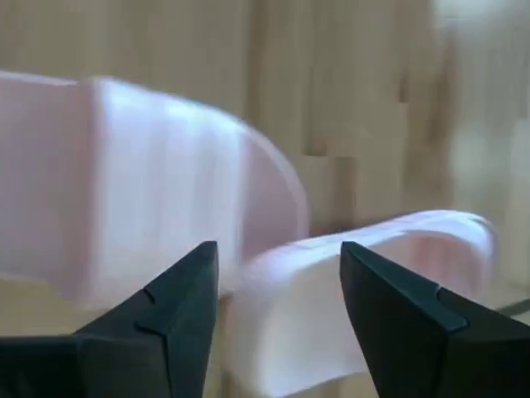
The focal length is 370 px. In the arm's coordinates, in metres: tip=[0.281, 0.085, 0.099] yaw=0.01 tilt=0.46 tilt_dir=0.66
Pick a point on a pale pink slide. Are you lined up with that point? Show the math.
Pale pink slide: at (436, 246)
Going straight down, the gripper lands at: (212, 217)
Error right in the picture ≈ 0.152 m
Error up in the picture ≈ -0.027 m
Picture right, in the arm's axes = (cos(yaw), sin(yaw)) = (cos(0.01), sin(0.01)) = (1.000, 0.010)
Picture up, in the arm's axes = (-sin(yaw), cos(yaw)) = (-0.010, 1.000)
Move = error right · picture right + error up · picture up = 0.152 · (1.000, 0.010) + (-0.027) · (-0.010, 1.000) = (0.152, -0.025) m
Target = tip + move = (0.281, 0.085) + (0.152, -0.025) = (0.433, 0.060) m
Length of the move = √(0.152² + (-0.025)²) = 0.154 m
Lined up (within 0.02 m)? 0.154 ≥ 0.02, so no
